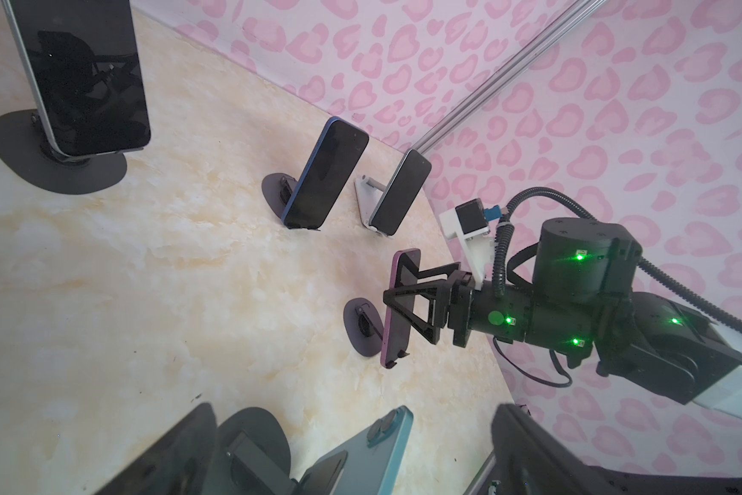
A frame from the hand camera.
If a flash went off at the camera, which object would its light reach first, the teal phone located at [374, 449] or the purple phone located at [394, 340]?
the teal phone
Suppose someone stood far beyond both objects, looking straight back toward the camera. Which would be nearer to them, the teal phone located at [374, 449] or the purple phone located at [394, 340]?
the purple phone
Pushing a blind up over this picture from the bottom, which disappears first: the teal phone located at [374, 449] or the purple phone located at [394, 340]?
the teal phone
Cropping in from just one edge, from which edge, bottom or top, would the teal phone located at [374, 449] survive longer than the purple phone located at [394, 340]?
top
